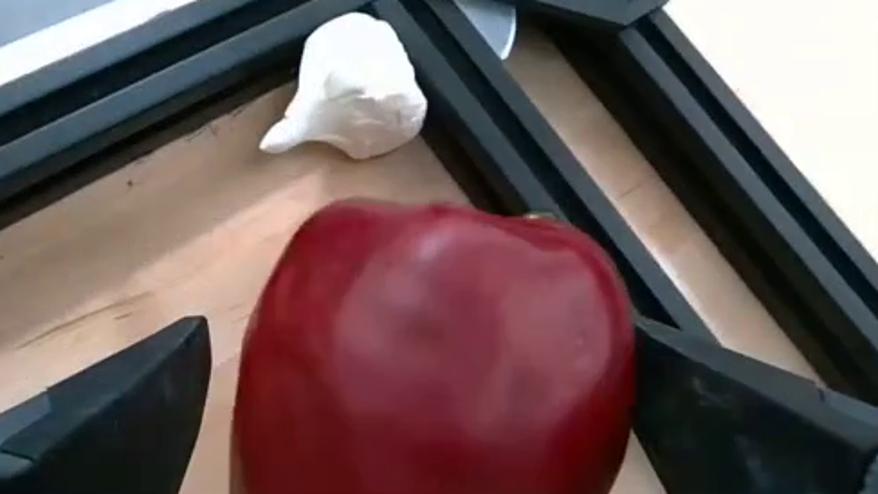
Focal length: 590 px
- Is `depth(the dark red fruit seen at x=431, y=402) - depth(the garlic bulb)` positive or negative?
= negative
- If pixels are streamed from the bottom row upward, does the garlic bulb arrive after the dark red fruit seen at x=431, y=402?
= yes
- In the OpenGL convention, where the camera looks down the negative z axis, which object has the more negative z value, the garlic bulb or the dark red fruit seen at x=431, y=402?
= the garlic bulb
